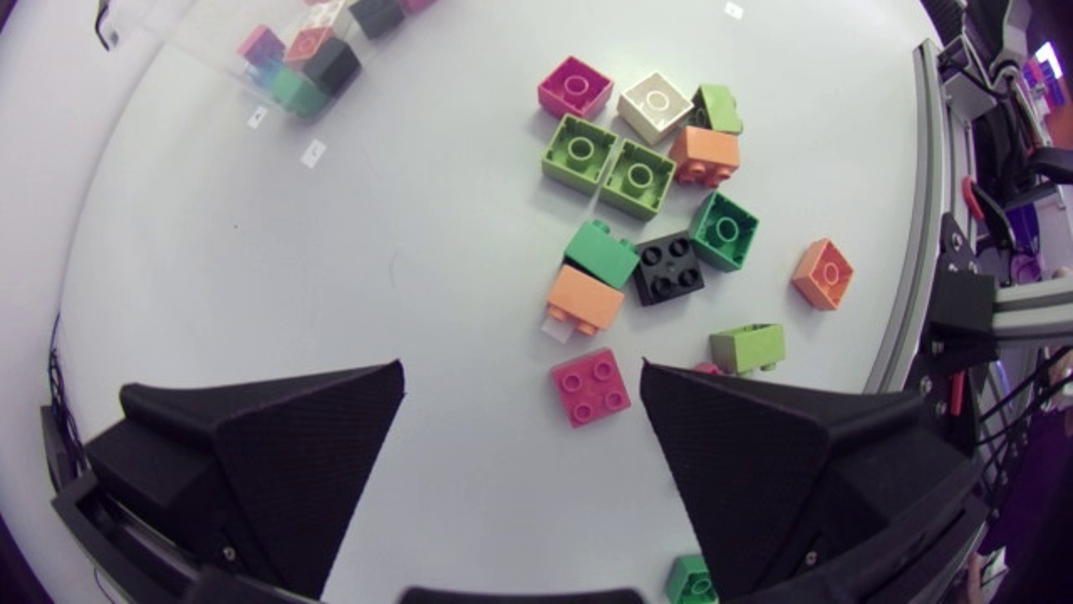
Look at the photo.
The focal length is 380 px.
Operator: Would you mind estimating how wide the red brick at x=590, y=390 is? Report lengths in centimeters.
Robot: 3.1 centimeters
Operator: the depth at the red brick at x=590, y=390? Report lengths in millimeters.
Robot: 177 millimeters
